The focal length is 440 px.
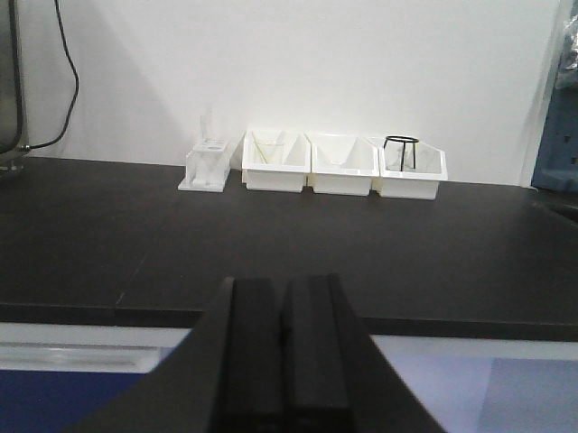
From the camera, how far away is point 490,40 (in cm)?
115.5

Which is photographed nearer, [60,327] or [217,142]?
[60,327]

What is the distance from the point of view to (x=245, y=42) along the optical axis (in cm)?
113.4

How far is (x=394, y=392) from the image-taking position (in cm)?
7.5

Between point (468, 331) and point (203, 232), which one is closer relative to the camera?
point (468, 331)

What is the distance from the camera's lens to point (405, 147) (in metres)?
1.06

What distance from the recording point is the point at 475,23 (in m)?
1.14

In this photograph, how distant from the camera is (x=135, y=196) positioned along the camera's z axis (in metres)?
0.92

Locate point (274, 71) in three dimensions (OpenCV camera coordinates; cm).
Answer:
(-1.3, -32.6, 115.8)

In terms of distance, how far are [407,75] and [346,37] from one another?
19.1cm

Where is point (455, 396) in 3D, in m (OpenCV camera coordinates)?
(0.415, 0.469, 1.054)

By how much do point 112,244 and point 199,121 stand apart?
58.5 cm

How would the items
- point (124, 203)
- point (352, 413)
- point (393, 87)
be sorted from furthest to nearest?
point (393, 87) → point (124, 203) → point (352, 413)

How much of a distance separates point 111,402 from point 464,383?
1151 mm

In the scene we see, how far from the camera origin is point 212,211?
0.85 metres

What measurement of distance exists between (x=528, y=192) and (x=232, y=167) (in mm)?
792

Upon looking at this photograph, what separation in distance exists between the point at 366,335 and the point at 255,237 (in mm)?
650

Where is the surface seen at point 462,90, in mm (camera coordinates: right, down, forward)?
(488, -283, 1191)

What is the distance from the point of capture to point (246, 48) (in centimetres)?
113.8

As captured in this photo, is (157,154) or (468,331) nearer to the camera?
(468,331)

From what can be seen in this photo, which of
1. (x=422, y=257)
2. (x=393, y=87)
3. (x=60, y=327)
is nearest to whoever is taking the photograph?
(x=60, y=327)

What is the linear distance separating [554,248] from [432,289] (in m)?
0.33

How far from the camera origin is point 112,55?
1132mm
